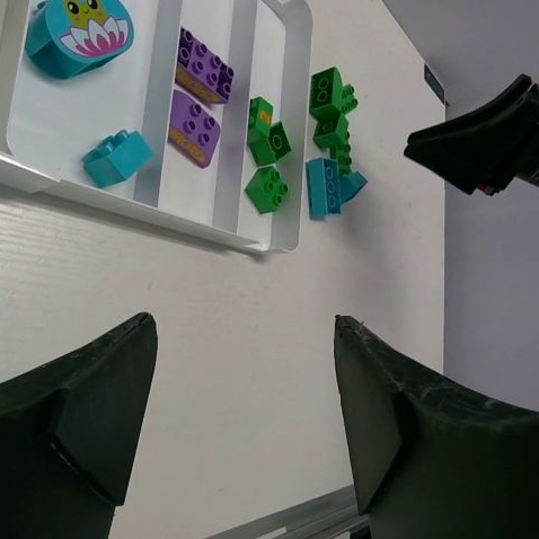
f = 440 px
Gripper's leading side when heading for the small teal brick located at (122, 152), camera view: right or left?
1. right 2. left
2
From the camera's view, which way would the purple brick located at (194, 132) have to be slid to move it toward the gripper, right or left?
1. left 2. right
2
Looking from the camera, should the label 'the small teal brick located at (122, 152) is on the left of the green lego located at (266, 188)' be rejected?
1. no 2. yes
1
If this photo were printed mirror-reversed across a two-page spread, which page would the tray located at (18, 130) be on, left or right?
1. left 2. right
2
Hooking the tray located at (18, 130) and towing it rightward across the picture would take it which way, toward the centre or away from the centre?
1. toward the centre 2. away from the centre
1
